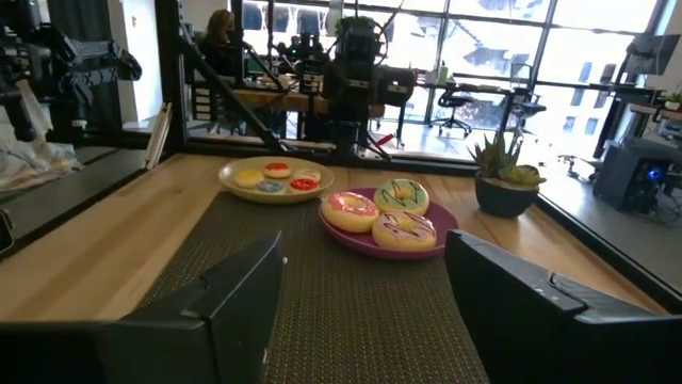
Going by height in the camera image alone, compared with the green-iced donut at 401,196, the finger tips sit lower.
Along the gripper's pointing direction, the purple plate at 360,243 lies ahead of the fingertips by 28 cm.
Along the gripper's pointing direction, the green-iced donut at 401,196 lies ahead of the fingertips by 40 cm.
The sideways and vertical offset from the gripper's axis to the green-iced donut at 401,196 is 8 cm right and 14 cm down.
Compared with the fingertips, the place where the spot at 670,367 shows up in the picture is lower.
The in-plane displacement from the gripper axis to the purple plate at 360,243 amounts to 1 cm right and 15 cm down.
